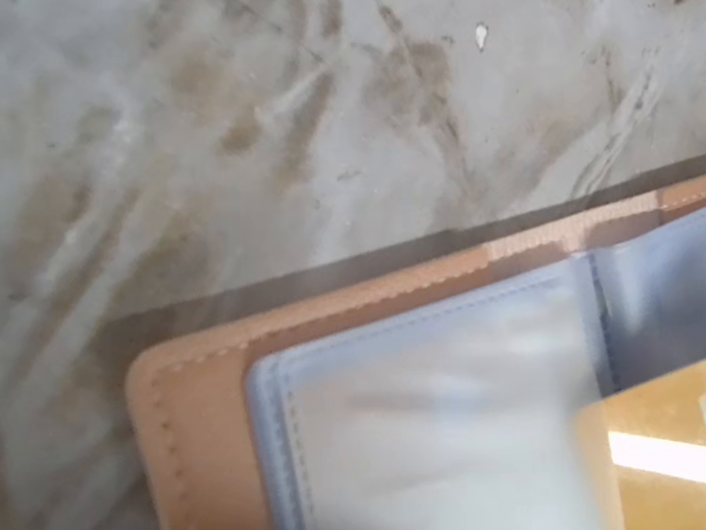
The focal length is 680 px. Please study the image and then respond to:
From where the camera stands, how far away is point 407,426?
0.334 ft

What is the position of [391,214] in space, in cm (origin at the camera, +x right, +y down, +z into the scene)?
(0.7, -0.7, 11.2)

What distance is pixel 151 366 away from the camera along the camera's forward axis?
92mm

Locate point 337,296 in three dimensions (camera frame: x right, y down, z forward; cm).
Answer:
(-0.2, 0.5, 10.3)

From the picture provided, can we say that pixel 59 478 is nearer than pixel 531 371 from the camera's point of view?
Yes

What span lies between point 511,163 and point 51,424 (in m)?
0.08

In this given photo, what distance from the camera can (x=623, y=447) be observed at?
0.371 ft

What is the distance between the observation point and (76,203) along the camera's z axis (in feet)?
0.30

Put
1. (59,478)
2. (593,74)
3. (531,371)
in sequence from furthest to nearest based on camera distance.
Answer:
(593,74), (531,371), (59,478)

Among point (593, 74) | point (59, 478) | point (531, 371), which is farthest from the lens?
point (593, 74)

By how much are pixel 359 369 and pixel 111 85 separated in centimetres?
5.0

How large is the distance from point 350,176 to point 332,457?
0.132ft

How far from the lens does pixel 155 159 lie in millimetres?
97

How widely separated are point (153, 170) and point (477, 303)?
5.2cm

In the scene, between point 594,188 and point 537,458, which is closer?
point 537,458

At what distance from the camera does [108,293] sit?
3.70 inches

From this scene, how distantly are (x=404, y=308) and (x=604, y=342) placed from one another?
4.1 centimetres

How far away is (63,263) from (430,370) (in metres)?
0.05

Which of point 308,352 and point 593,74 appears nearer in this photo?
point 308,352

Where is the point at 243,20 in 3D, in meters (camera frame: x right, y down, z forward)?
(-0.016, -0.034, 0.103)

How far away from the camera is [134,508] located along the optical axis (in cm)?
9.4

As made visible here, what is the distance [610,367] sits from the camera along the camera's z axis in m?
0.12

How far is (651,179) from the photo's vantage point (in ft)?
0.45
